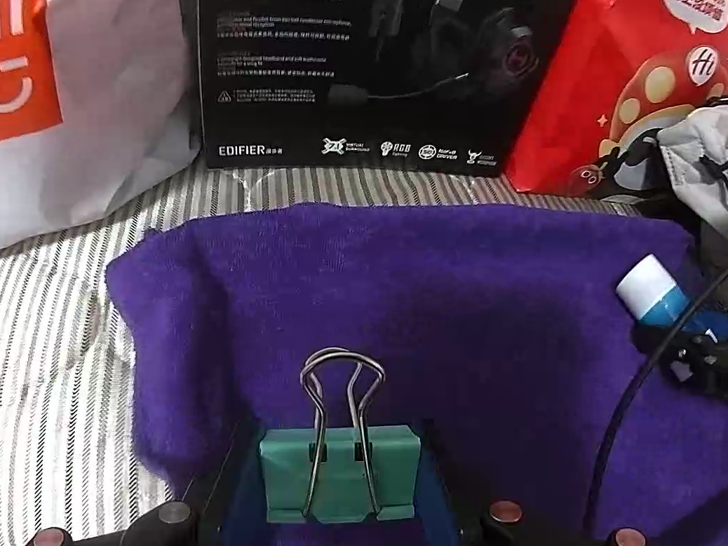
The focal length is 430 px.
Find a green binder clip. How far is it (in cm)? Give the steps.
Pixel: (354, 474)
Edges: (264, 435), (416, 435)
Apparent size = 416 − 264 = 152 px
Actual size ≈ 3.9 cm
Depth = focal length × actual size / apparent size = 430 × 3.9 / 152 = 11.0 cm
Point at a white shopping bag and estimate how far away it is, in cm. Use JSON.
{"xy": [15, 66], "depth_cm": 10.7}
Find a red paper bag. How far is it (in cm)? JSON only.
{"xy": [651, 63], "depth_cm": 18.4}
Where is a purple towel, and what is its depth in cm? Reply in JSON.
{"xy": [494, 322], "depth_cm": 21.5}
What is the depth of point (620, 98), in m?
0.210
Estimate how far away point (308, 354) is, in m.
0.192
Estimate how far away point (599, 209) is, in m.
0.298
